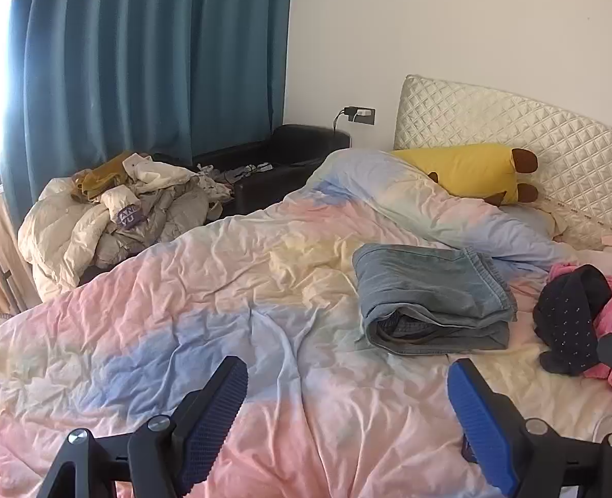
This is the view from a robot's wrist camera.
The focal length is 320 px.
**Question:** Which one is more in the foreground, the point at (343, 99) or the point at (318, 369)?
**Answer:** The point at (318, 369), I think.

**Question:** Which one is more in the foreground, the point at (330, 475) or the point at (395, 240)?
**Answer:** The point at (330, 475), I think.

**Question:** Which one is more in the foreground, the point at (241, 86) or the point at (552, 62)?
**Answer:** The point at (552, 62), I think.

